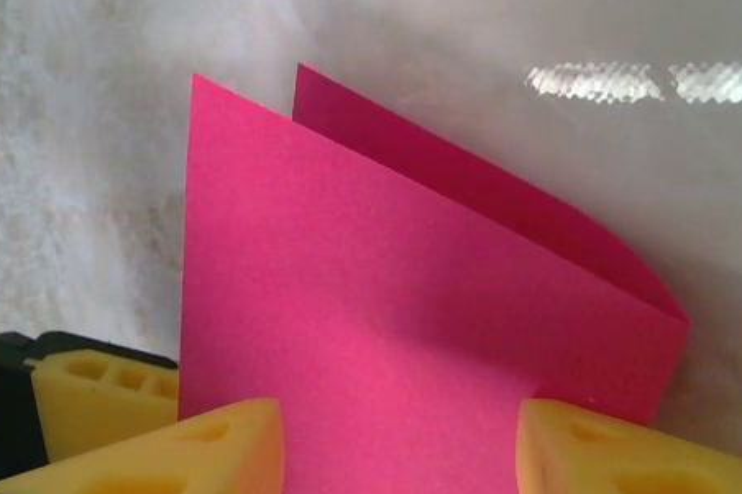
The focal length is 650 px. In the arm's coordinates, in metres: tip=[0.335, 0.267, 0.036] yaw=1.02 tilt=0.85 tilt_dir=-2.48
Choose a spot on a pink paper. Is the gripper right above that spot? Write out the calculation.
Pink paper: pixel (384, 284)
Going straight down, the gripper lands at: (433, 413)
Error right in the image ~ -0.008 m
Error up in the image ~ 0.019 m
Image right, in the arm's axes = (cos(yaw), sin(yaw)) = (cos(1.02), sin(1.02)) = (0.523, 0.852)
Image up, in the arm's axes = (-sin(yaw), cos(yaw)) = (-0.852, 0.523)
Move = error right * image right + error up * image up = -0.008 * (0.523, 0.852) + 0.019 * (-0.852, 0.523) = (-0.020, 0.003) m
Goal = tip + move = (0.335, 0.267) + (-0.020, 0.003) = (0.315, 0.270) m
Distance to move = sqrt((-0.020)**2 + 0.003**2) = 0.02022 m
Lined up (within 0.02 m)? 0.02022 >= 0.02, so no
